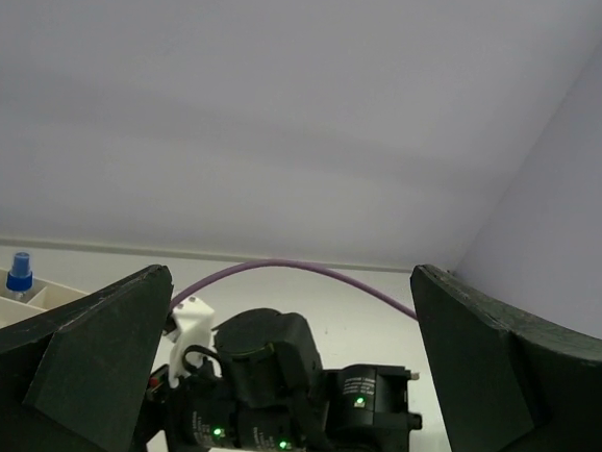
Q1. Tell me the distance between the spot at pixel [550, 411] and the spot at pixel [351, 333]. Answer in centimetres. Return JSON.
A1. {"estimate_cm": 71.8}

Q2. Please tell me whether the spot at pixel [350, 259] or the spot at pixel [381, 82] is farther from the camera. Return JSON.
A2. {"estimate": "spot at pixel [350, 259]"}

Q3. What is the depth value of the spot at pixel [175, 280]? Answer in centimetres. Return JSON.
A3. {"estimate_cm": 72.2}

Q4. If I'm looking through this camera, how far away is the spot at pixel [74, 223]? Answer in centimetres. Return JSON.
A4. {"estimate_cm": 72.3}

